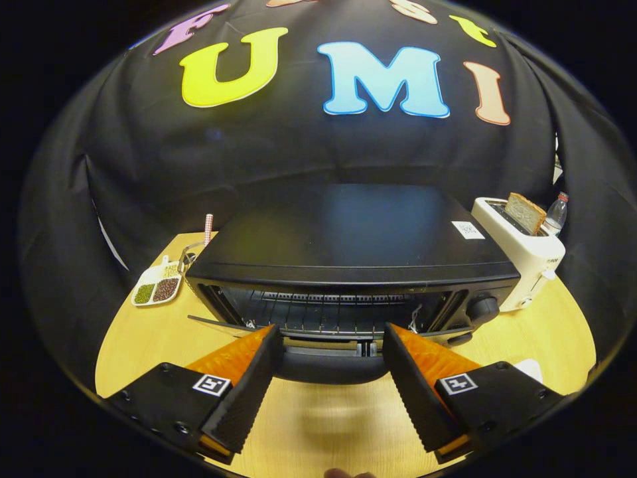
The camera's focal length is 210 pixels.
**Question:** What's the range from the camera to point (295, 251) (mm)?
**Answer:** 182

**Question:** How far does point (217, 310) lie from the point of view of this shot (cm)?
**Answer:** 20

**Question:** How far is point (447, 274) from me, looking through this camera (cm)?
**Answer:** 14

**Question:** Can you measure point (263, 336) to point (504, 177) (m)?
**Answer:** 0.88

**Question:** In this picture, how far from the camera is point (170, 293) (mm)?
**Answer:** 344

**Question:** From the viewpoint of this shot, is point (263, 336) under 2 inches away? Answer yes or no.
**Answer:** no

